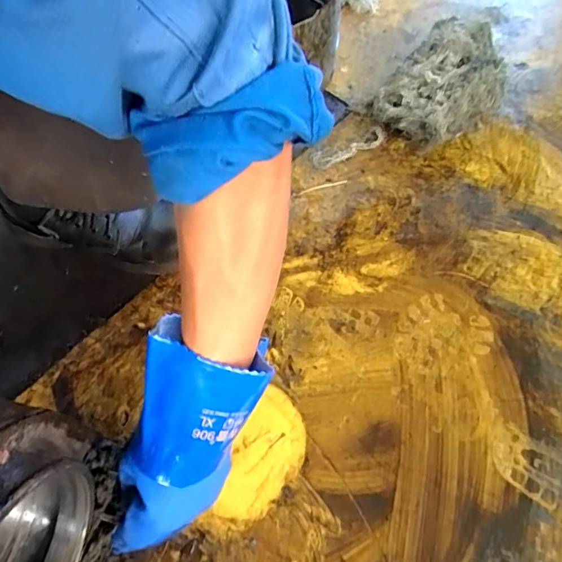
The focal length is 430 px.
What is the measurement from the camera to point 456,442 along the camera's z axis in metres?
0.502

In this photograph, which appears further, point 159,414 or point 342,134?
point 342,134

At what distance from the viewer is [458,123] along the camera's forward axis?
25.66 inches

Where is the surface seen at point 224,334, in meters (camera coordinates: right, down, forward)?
(-0.040, 0.038, 0.300)

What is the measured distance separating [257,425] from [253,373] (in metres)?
0.225

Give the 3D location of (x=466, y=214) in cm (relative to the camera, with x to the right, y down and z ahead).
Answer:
(27.3, -9.8, 62.6)

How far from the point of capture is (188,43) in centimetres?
19.2

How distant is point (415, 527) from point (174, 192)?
1.443ft

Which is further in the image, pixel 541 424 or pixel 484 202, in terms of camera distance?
pixel 484 202

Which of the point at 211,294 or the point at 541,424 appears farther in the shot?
the point at 541,424

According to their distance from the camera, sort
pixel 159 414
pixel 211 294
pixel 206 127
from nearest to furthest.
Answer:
pixel 206 127, pixel 211 294, pixel 159 414

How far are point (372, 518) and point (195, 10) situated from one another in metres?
0.493

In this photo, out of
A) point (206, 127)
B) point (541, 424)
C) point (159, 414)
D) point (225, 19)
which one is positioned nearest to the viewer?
point (225, 19)

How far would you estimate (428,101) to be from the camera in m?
0.648

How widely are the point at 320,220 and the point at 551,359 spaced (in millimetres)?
354

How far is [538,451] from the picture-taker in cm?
50.0

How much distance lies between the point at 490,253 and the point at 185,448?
0.490m

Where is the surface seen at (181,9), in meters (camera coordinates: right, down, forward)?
(-0.042, -0.115, 0.181)

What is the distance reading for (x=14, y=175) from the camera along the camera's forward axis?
0.462m

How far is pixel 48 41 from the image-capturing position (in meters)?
0.177

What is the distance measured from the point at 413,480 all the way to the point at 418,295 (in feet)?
0.753

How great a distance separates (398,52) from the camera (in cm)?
75.7

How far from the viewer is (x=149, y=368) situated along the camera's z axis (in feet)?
1.047
